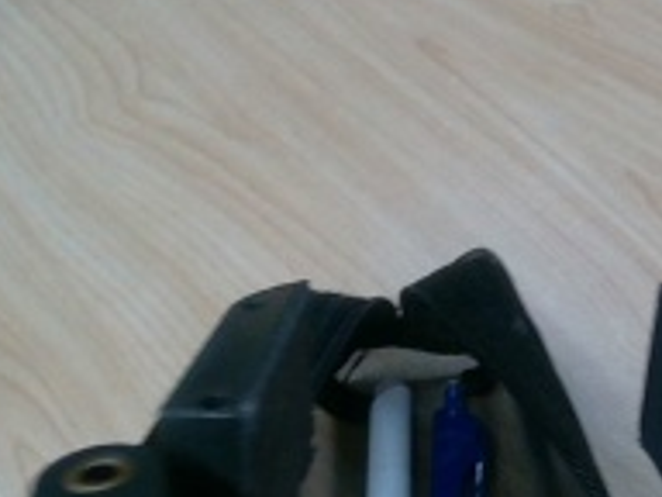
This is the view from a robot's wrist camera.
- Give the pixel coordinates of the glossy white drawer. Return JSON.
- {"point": null}
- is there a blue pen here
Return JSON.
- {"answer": true}
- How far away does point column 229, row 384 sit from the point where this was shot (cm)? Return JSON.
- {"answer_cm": 7.8}
